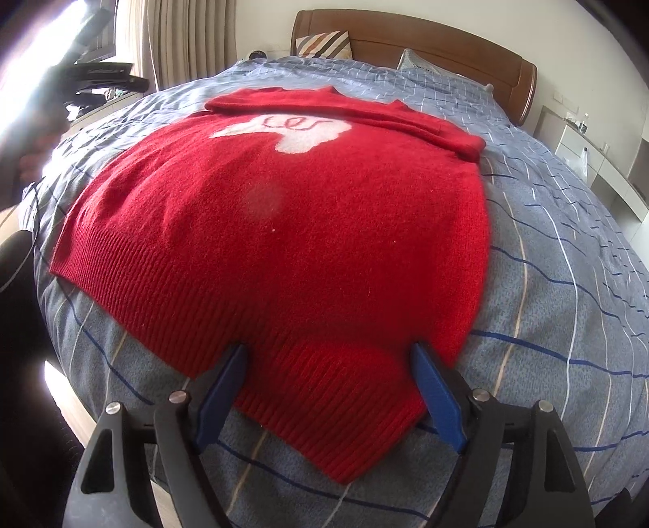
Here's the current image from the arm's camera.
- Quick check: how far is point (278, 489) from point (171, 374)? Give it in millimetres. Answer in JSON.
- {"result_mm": 73}
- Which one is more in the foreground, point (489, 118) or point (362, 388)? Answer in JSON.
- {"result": "point (362, 388)"}
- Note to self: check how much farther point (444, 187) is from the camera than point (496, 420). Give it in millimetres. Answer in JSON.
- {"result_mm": 89}
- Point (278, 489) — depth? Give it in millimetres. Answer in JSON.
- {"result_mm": 80}
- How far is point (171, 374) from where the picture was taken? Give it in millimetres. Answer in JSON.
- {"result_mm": 98}
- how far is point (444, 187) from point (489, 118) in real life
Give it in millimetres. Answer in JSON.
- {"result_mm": 1037}
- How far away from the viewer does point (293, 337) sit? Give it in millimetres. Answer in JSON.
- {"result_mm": 97}
